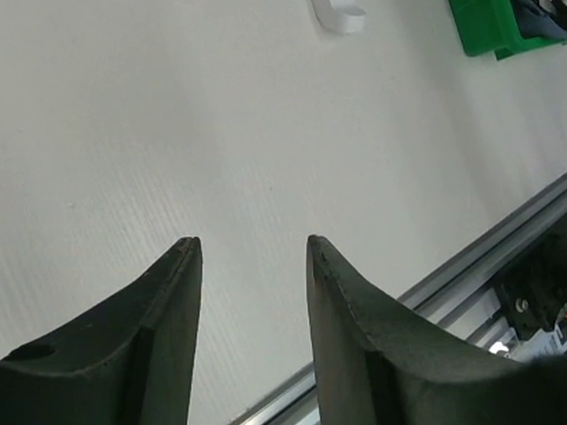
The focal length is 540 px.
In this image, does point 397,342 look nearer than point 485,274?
Yes

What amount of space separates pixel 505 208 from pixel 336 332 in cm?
51.8

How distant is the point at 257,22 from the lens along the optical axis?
0.405 metres

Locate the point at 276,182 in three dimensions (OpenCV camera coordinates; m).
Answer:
(-0.006, -0.023, 0.399)

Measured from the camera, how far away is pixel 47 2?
31.4cm

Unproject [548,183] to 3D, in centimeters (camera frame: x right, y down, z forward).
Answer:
(29.4, -3.3, 61.9)

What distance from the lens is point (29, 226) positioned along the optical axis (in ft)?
0.969

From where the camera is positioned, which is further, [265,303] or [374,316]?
[265,303]

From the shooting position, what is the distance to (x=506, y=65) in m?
0.600

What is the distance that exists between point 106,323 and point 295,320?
1.038ft

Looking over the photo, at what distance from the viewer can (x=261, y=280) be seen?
0.382 metres

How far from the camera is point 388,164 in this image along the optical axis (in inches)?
18.55

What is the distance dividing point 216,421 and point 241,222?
130 mm

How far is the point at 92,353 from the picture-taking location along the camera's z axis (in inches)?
2.83

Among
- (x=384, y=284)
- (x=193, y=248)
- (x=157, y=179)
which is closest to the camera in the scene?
(x=193, y=248)

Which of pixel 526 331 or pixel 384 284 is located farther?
pixel 526 331

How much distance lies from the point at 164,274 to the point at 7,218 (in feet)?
0.716

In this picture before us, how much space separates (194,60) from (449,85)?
0.281 meters

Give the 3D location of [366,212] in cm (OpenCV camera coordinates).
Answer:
(6.7, 0.0, 44.8)

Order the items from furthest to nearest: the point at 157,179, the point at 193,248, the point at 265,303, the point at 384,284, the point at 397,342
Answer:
the point at 384,284, the point at 265,303, the point at 157,179, the point at 193,248, the point at 397,342

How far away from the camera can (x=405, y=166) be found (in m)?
0.483

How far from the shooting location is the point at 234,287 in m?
0.368

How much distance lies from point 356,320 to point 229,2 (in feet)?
1.157
